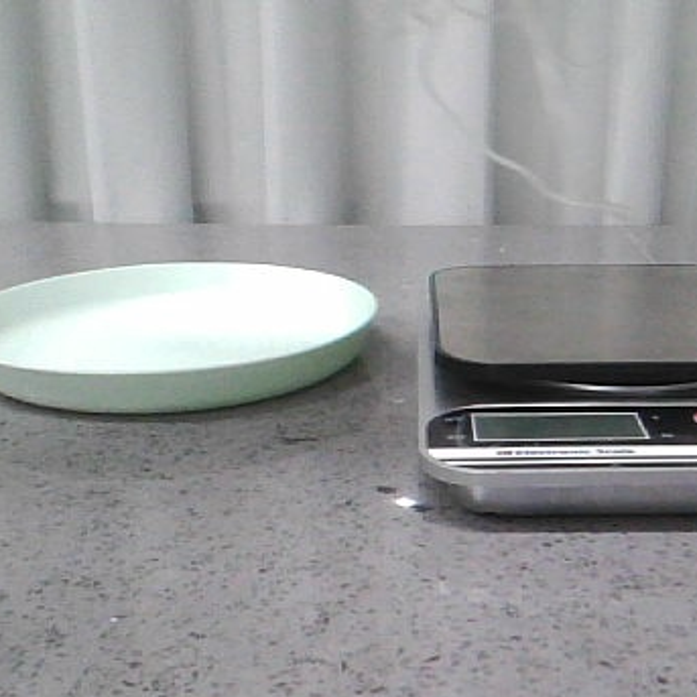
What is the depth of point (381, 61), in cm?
77.8
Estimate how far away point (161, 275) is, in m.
0.528
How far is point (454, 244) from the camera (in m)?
0.768
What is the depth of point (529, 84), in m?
0.803
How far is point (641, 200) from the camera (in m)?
0.756
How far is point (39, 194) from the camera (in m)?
0.810
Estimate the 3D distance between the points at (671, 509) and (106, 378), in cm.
20.7
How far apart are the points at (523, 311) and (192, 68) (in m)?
0.329
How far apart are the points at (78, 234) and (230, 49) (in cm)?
19.8
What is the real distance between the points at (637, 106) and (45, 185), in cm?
47.4
